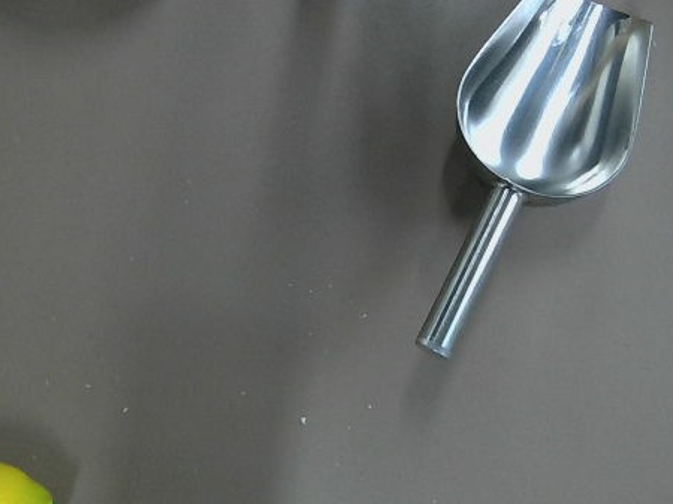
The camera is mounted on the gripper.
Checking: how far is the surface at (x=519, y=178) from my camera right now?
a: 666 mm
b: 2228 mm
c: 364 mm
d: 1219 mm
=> c
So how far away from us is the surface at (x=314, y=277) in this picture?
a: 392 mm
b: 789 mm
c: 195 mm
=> a
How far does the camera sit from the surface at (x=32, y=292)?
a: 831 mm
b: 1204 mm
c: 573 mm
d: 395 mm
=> d
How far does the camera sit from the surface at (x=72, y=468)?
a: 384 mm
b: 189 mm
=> a
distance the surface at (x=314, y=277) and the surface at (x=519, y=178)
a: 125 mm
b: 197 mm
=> a
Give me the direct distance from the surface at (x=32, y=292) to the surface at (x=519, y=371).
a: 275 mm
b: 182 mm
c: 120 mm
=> a
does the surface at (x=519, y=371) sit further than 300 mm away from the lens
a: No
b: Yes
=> b
